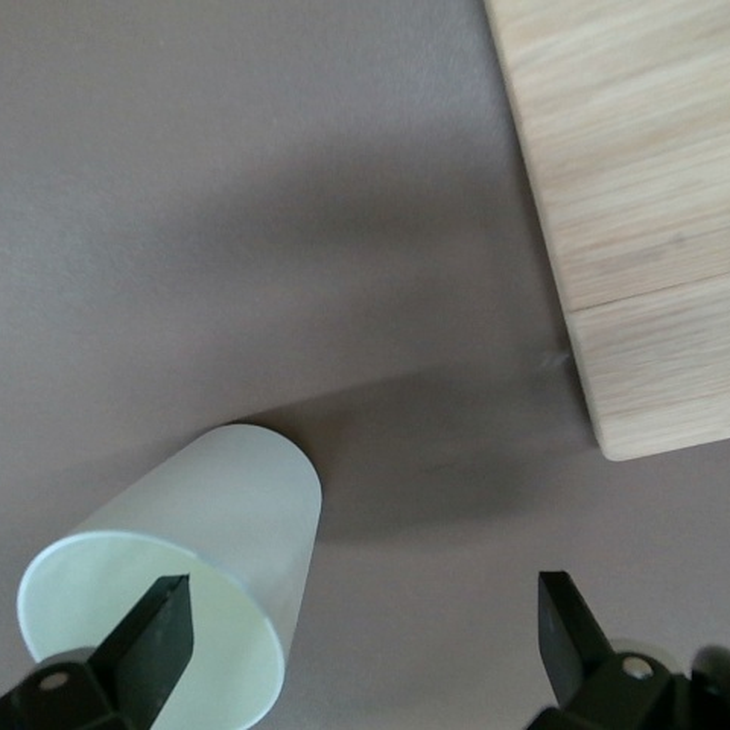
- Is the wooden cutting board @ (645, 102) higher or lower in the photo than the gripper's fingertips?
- In the photo, the wooden cutting board @ (645, 102) appears higher than the gripper's fingertips.
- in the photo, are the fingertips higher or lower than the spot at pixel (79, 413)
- In the photo, the fingertips appear lower than the spot at pixel (79, 413).
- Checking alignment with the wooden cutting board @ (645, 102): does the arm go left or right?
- I'd say right.
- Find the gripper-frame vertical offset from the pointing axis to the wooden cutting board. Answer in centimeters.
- 13.0 cm up in the tool frame.
